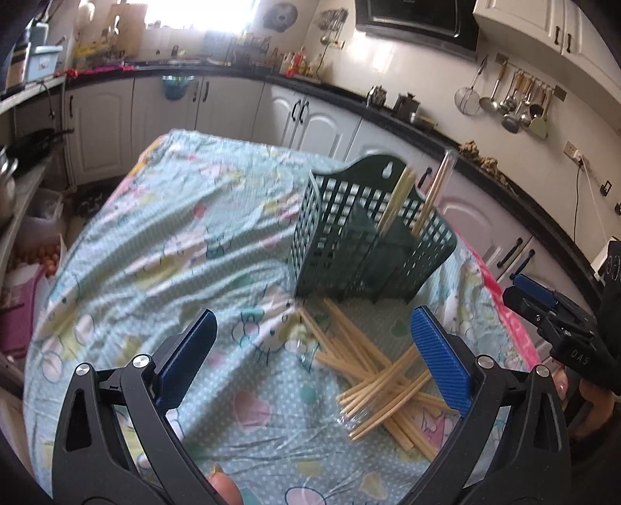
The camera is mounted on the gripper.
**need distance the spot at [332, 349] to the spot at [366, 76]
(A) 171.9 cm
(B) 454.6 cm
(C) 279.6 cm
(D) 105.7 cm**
A

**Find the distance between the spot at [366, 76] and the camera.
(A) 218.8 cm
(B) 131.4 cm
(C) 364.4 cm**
B

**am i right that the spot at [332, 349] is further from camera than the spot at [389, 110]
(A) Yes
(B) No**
B

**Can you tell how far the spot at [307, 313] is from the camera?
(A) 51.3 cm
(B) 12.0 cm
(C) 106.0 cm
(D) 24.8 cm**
D

